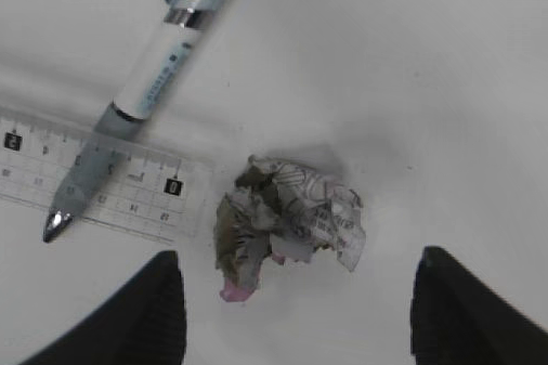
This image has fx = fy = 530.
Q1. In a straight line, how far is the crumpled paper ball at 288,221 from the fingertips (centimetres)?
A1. 5.0

